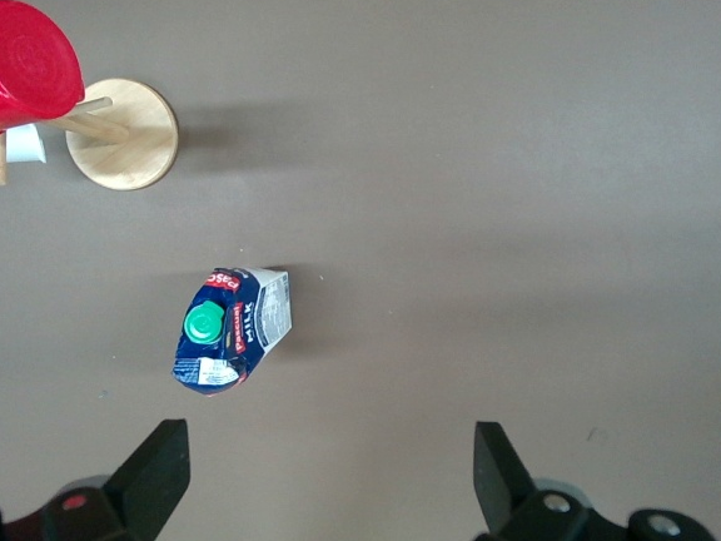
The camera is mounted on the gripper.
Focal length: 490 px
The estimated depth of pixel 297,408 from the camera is 61.6 centimeters.
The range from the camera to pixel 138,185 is 56.3 centimeters.
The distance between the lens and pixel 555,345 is 61.1 centimeters.
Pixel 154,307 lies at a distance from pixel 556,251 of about 49.8 centimeters.
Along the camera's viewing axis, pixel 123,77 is 55.4 centimeters out.
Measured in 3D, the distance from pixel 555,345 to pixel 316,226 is 33.5 centimeters.
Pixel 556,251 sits 59.4 centimeters from the camera.
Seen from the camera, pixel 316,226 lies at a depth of 58.4 centimeters.
